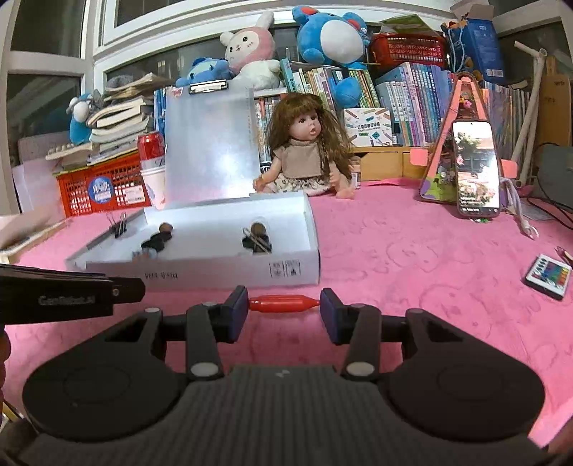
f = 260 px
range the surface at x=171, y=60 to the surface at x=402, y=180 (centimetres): 84.6
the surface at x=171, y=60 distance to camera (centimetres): 74.6
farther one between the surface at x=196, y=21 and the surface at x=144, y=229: surface at x=196, y=21
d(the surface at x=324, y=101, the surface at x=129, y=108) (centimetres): 51.0
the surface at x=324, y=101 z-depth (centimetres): 63.0
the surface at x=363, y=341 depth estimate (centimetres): 6.9
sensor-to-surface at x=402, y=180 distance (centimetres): 59.9
